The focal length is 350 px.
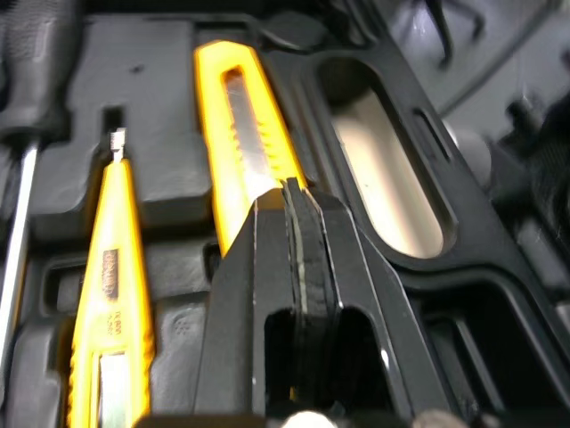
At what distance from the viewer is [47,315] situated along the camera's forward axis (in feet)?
0.284

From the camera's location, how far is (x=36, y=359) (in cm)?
7.8

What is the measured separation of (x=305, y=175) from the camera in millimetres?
116

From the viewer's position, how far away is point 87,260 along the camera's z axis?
0.316ft

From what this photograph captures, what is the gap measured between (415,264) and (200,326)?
0.061 meters

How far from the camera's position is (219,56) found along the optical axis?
0.452 feet

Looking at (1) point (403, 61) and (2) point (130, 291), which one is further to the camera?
(1) point (403, 61)

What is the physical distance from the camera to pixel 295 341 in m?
0.061

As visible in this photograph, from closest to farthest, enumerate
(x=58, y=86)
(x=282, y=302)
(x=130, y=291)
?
(x=282, y=302), (x=130, y=291), (x=58, y=86)

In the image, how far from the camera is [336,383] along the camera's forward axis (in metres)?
0.063

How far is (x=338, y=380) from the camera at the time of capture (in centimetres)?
6.2

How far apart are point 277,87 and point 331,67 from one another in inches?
1.23

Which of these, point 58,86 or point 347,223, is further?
point 58,86

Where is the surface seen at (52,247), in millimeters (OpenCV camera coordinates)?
(-67, 10, 99)

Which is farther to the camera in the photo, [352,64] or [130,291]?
[352,64]

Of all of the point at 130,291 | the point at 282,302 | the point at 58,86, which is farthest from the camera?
the point at 58,86

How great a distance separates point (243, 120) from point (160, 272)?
0.175 feet

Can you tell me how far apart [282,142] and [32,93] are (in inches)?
3.58

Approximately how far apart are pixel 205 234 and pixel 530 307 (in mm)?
94

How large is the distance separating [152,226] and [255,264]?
2.07 inches

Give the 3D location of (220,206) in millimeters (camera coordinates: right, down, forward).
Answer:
(-19, -2, 101)

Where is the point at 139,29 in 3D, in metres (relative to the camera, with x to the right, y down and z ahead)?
(-0.064, -0.079, 0.152)

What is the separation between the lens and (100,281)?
8.9cm
